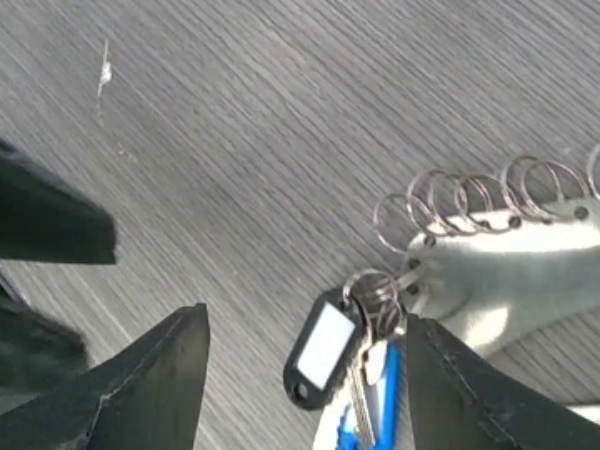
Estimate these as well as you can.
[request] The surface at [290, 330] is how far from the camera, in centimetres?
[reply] 24.0 centimetres or so.
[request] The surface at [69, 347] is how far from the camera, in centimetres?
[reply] 13.9 centimetres or so.
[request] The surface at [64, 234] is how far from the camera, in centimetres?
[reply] 16.4 centimetres or so.
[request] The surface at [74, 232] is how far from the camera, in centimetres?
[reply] 16.4 centimetres or so.
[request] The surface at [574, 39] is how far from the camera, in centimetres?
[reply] 20.9 centimetres or so.
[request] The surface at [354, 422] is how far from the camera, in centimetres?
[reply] 22.8 centimetres or so.
